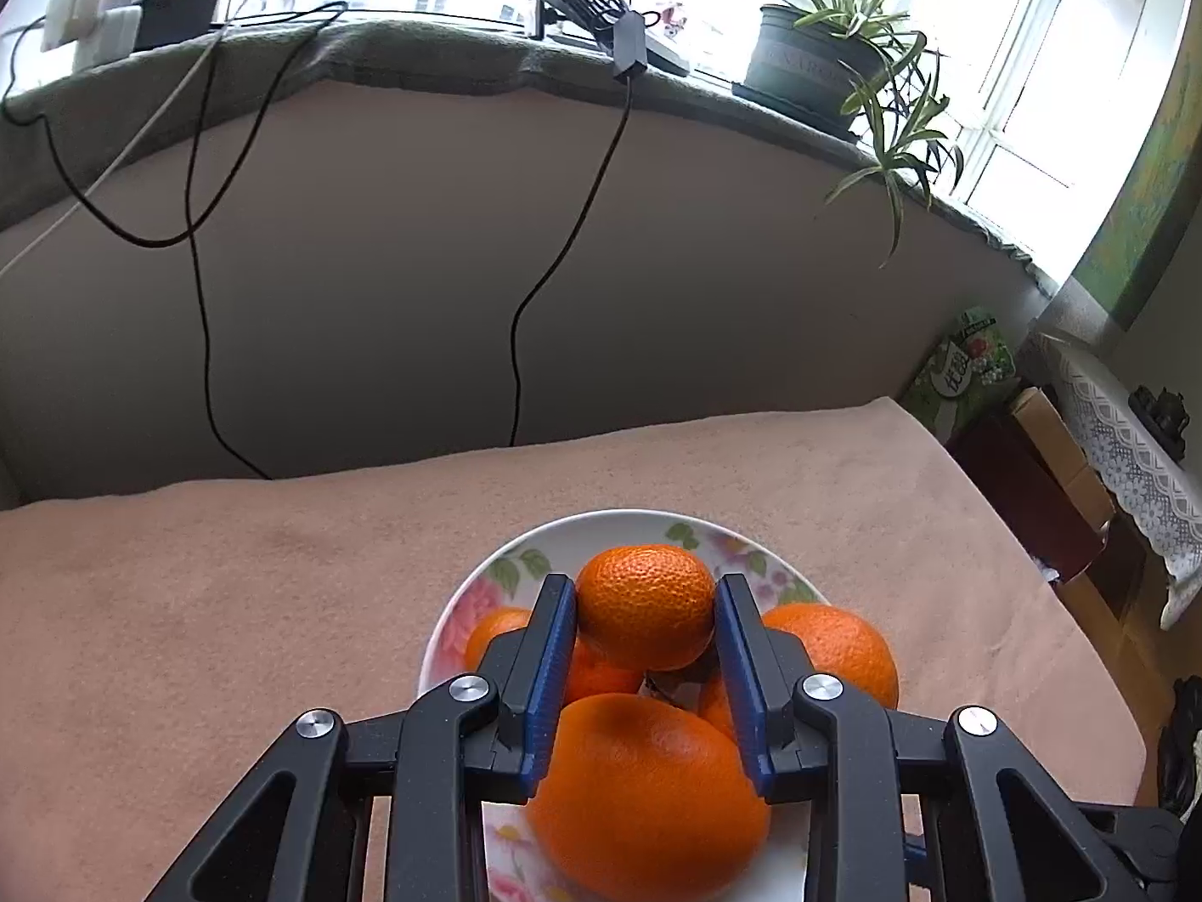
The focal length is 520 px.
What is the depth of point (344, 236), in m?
0.262
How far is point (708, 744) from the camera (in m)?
0.127
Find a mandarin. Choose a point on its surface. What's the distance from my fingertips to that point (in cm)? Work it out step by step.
Where the fingertips would meet: at (644, 589), depth ≈ 13.1 cm
Mandarin: at (646, 606), depth ≈ 11.4 cm
Ahead = object depth - fingertip depth = 11.4 - 13.1 = -1.7 cm
Right of the fingertips ≈ 0.0 cm
Down from the fingertips ≈ 0.0 cm
Straight-line distance = √(ahead² + right² + down²) = √((-1.7)² + 0.0² + 0.0²) = 1.7 cm
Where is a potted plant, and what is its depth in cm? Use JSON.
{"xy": [826, 52], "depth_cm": 35.9}
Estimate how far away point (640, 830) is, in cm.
10.5
